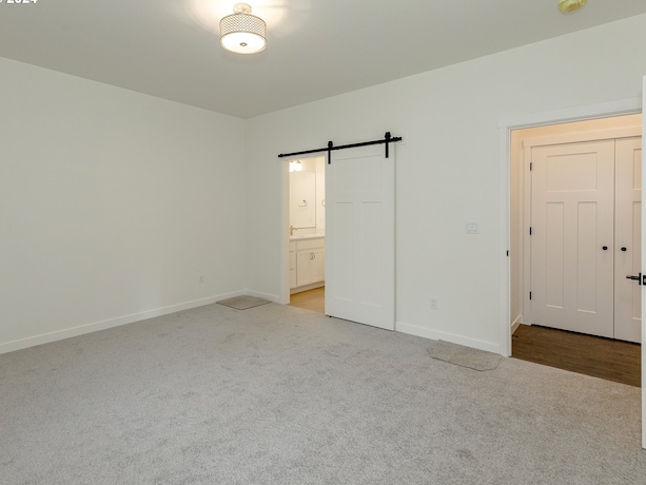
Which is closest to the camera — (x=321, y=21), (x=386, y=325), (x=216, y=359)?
(x=321, y=21)

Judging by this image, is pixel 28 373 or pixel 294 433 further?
pixel 28 373

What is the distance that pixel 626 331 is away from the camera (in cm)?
369

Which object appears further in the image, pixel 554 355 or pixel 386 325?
pixel 386 325

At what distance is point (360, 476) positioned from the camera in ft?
5.82

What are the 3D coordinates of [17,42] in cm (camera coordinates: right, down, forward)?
(-256, -167, 305)

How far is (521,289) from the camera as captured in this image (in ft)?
14.3

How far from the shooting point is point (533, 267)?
4254mm

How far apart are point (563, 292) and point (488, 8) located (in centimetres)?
313

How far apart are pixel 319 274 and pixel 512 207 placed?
3437 millimetres

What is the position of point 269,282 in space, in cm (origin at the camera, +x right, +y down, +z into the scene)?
(-80, 59, 537)

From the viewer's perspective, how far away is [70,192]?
382 centimetres

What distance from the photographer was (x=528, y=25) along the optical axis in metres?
2.74

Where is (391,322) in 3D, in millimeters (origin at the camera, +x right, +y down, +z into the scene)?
(760, 881, 3972)

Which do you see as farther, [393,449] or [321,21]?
[321,21]

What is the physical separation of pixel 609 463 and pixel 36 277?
187 inches

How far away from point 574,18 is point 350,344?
3.24 m

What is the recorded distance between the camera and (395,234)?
3.93m

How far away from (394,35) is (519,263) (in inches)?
116

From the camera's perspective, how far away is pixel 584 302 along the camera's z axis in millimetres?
3955

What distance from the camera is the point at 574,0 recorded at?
2.36 meters

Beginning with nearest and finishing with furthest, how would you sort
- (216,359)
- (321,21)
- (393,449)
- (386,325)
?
(393,449)
(321,21)
(216,359)
(386,325)

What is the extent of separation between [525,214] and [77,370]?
4.85 m
